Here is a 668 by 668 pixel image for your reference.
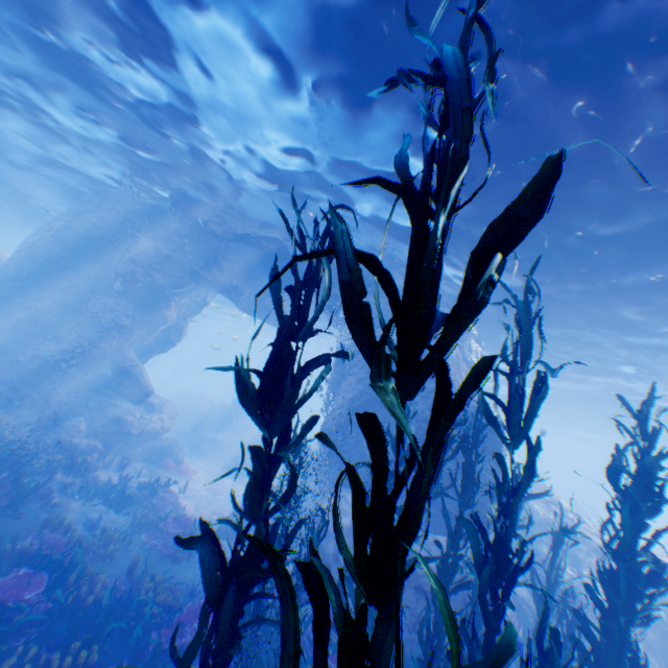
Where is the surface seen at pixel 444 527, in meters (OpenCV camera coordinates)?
(3.67, 6.45, 11.12)

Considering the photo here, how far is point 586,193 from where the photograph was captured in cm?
810

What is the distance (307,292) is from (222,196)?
12.7 meters

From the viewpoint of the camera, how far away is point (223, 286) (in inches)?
669

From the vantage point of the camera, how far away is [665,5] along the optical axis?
468 cm

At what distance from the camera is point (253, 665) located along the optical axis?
5.62 meters

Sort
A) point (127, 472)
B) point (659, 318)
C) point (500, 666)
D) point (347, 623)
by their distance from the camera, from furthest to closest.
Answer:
point (127, 472) → point (659, 318) → point (500, 666) → point (347, 623)

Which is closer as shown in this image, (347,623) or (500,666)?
(347,623)

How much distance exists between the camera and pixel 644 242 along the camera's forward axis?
9.02 m

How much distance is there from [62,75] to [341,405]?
1403 centimetres

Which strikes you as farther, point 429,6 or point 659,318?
point 659,318

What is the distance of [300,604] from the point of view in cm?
563

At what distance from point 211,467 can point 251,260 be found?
1522 centimetres

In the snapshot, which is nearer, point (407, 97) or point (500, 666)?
point (500, 666)

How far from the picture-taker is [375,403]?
520 inches

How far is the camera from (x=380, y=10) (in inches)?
229

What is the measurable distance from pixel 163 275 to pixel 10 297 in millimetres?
8993

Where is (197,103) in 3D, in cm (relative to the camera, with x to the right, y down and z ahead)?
(-379, -640, 929)

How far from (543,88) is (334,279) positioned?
9.66m

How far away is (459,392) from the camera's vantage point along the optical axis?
1440mm

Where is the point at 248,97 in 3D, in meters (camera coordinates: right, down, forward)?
(-2.17, -6.03, 8.52)

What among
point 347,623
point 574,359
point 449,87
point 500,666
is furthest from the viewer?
point 574,359

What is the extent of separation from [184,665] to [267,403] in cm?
210
